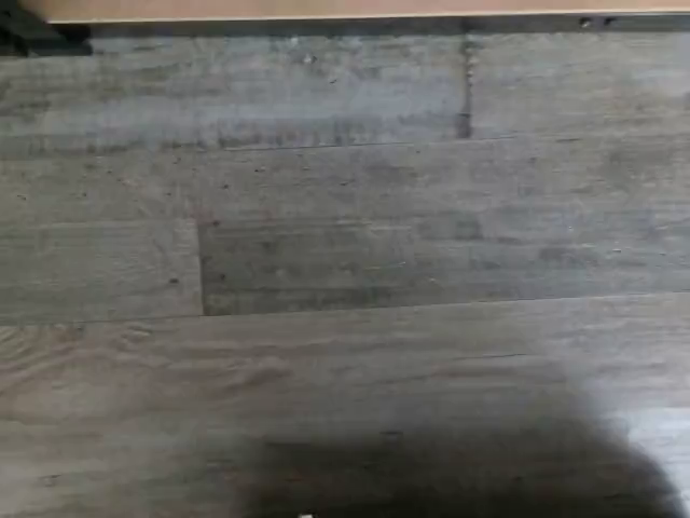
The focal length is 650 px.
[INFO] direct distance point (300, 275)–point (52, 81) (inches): 11
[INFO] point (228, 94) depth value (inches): 22
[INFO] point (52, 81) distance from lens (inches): 22
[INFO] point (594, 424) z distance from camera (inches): 23
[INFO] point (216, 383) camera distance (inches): 22
